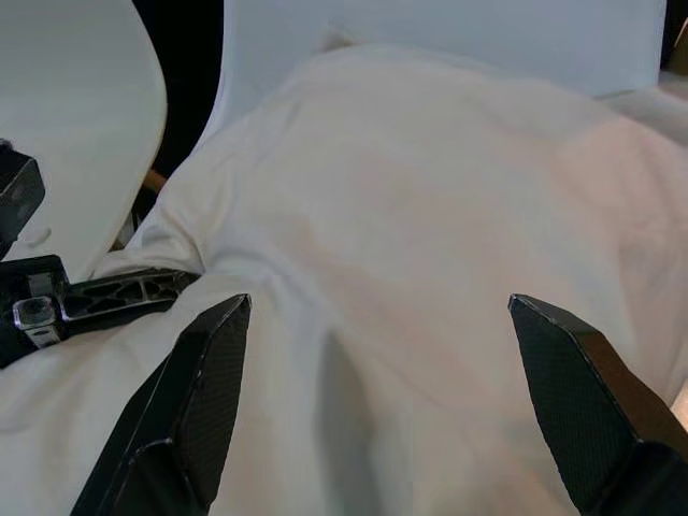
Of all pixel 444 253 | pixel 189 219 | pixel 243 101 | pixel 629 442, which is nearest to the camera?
pixel 629 442

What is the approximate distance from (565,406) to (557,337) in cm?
1.4

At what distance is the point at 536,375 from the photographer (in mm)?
98

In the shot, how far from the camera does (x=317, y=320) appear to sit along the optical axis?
0.163m

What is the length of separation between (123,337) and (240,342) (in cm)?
10.1

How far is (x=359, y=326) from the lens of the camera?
6.21 inches

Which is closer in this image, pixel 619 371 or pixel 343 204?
pixel 619 371

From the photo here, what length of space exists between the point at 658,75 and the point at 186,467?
0.375 metres

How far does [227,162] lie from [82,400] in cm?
15.4

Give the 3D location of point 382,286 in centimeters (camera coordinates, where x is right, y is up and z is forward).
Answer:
(1.5, -1.3, 17.2)

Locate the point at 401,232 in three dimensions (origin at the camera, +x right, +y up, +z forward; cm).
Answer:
(2.4, 0.9, 18.8)

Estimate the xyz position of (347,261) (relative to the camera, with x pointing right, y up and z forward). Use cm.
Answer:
(0.1, -0.4, 18.5)

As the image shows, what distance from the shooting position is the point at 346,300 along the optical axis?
168mm

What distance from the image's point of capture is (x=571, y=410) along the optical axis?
0.274 ft

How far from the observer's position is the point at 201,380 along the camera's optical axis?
0.078 meters

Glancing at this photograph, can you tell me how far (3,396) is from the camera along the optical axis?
156 millimetres

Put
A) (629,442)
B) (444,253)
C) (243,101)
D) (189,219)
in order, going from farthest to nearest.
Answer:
(243,101) → (189,219) → (444,253) → (629,442)

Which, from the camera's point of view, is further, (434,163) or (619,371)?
(434,163)

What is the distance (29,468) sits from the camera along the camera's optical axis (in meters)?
0.139

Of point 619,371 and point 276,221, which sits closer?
point 619,371

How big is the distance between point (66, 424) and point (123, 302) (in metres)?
0.073

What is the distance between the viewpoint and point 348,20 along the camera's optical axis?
0.383 m

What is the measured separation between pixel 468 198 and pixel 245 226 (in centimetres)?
10.8
